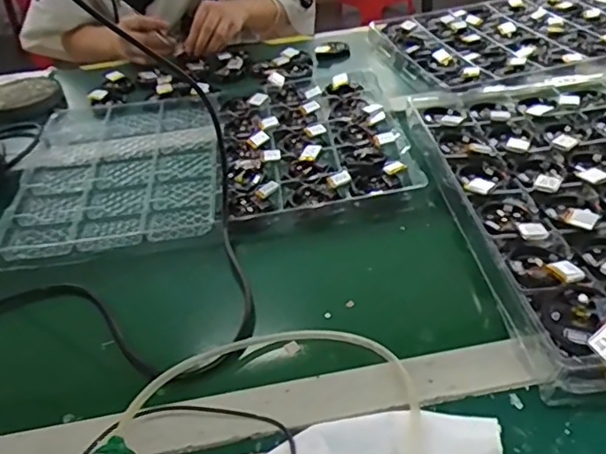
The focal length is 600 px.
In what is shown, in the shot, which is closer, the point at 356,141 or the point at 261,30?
the point at 356,141

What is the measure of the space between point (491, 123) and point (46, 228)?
1.616 feet

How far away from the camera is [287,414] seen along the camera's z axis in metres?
0.42

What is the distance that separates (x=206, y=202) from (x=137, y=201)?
78 millimetres

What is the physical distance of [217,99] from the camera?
829 mm

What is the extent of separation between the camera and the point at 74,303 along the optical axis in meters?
0.57

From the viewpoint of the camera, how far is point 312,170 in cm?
67.6

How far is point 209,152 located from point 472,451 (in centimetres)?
48.4

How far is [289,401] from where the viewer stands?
0.43 m

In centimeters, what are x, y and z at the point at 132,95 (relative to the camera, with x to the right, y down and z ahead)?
(-24.7, -19.0, 88.6)

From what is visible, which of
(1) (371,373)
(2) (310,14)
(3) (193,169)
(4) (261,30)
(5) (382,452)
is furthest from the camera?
(2) (310,14)

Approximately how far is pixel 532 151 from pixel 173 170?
0.41 m

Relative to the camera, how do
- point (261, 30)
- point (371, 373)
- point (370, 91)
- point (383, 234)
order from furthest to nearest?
point (261, 30) → point (370, 91) → point (383, 234) → point (371, 373)

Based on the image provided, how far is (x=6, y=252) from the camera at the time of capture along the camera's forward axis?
594mm

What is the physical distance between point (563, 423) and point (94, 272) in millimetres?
431

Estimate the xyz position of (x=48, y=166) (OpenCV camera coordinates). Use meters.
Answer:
(-0.304, -0.073, 0.740)

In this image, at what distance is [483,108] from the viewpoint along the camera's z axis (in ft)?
2.29

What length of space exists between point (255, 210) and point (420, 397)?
28.3cm

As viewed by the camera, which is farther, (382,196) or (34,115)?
(34,115)

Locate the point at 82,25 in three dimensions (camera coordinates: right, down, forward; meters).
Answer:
(-0.379, -0.349, 1.061)

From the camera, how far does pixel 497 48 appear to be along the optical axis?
0.89 meters

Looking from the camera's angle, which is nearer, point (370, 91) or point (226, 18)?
point (370, 91)

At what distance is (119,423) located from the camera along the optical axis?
0.42 meters
